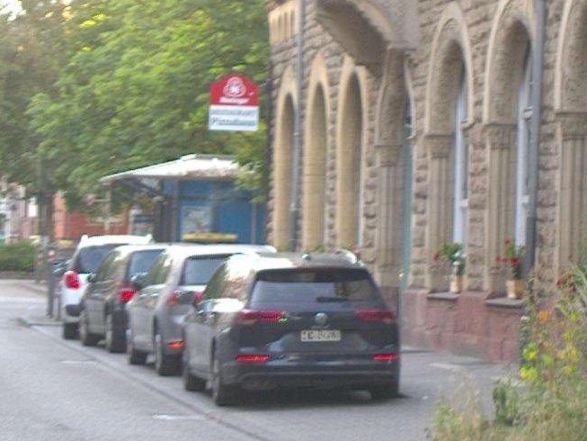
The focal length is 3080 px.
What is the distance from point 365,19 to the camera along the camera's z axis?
4160cm

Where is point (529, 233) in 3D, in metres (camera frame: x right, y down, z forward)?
(2.64, 0.15, 34.84)

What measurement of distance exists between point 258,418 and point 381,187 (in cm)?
1785

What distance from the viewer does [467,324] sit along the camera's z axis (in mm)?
37293

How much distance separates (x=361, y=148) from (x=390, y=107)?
99 cm

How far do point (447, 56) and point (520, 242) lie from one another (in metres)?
4.69

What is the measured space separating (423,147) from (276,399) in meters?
12.5

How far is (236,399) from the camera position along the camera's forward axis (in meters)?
29.6

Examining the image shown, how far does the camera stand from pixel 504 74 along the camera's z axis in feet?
117

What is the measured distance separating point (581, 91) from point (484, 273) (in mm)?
5185

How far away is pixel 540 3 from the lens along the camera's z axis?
1339 inches

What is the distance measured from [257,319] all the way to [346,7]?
1351 cm

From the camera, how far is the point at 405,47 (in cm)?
4164

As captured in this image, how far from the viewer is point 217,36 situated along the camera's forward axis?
68340 millimetres

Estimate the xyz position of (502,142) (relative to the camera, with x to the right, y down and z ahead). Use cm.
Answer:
(240, -88, 3564)

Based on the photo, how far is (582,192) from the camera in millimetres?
31987

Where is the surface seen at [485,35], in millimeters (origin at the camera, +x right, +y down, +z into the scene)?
(2283, -2183, 36952)

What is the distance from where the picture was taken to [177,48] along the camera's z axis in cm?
7874
